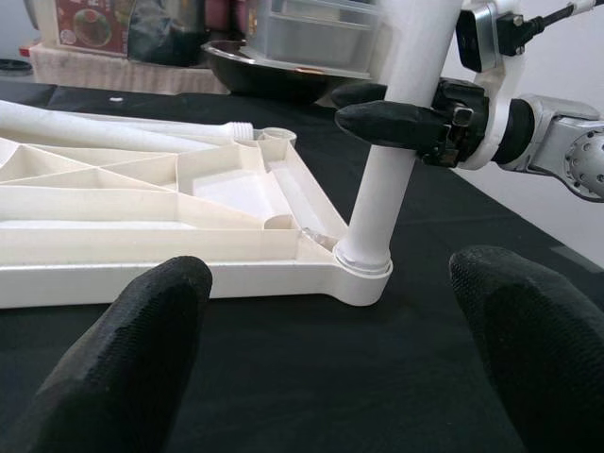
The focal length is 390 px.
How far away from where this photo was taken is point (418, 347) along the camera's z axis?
306mm

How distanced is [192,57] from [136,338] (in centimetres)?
106.5

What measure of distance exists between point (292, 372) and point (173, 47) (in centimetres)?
93.3

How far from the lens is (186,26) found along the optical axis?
95.7 cm

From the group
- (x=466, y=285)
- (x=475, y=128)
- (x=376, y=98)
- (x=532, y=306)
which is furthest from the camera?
(x=376, y=98)

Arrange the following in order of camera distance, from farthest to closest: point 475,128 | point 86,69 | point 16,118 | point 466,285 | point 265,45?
point 86,69
point 265,45
point 16,118
point 475,128
point 466,285

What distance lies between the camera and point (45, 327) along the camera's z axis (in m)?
0.260

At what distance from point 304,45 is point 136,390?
2.743ft

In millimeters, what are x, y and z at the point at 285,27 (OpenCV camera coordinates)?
(-44, -393, 771)

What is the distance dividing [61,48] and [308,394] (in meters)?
1.025

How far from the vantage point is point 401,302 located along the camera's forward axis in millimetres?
349

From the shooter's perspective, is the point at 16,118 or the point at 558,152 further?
the point at 16,118

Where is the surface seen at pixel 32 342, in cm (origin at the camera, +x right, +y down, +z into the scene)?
(-17.9, 7.8, 24.8)

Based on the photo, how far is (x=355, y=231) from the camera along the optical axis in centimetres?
30.9

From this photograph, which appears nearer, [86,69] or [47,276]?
[47,276]

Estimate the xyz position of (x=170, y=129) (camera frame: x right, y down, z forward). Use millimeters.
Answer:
(-180, -123, 505)

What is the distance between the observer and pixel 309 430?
0.231 meters

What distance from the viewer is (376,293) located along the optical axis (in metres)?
0.326

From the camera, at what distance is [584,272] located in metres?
0.472

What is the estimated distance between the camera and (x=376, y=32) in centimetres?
82.9

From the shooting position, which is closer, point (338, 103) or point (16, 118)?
point (338, 103)

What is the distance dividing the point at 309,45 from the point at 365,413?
0.742m

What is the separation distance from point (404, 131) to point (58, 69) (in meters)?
0.981
